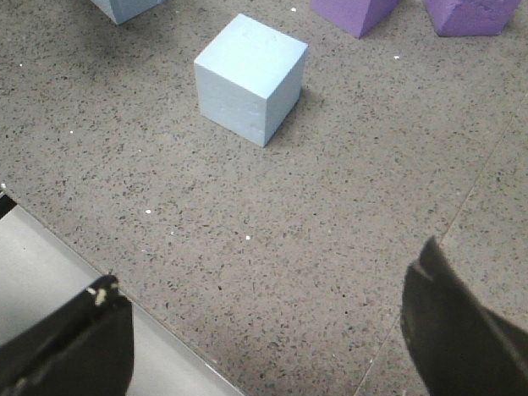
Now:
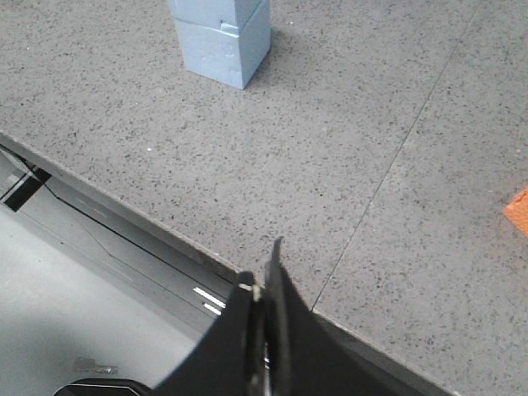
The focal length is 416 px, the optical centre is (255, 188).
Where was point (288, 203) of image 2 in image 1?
[304, 302]
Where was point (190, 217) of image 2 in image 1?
[188, 308]
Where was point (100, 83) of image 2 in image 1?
[100, 119]
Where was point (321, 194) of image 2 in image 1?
[343, 294]
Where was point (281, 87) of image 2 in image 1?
[307, 149]
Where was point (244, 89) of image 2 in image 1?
[265, 146]
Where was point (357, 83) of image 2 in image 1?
[394, 154]
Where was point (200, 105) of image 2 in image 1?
[213, 161]
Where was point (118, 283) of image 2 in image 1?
hidden
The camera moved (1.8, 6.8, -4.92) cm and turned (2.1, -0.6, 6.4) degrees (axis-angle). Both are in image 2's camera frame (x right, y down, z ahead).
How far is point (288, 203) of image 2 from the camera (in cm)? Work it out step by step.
Same point in image 1: (304, 302)
Lens distortion: small
Without the rotation = (304, 302) rotated by (-2.1, 0.6, -6.4) degrees = (322, 312)
Disparity in y = 312 - 203 = 109 px
Pixels from centre = 312 - 188 = 124 px
Depth = (focal length * move down - pixels from centre * move ahead) / disparity = (416 * 6.8 - 124 * (-4.92)) / 109 = (2828.8 - (-610.08)) / 109 = 3438.88 / 109 = 31.5 cm
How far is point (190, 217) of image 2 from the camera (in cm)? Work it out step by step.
Same point in image 1: (188, 308)
Lens distortion: small
Without the rotation = (188, 308) rotated by (-2.1, 0.6, -6.4) degrees = (206, 331)
Disparity in y = 331 - 217 = 114 px
Pixels from centre = 331 - 188 = 143 px
Depth = (focal length * move down - pixels from centre * move ahead) / disparity = (416 * 6.8 - 143 * (-4.92)) / 114 = (2828.8 - (-703.56)) / 114 = 3532.36 / 114 = 31.0 cm
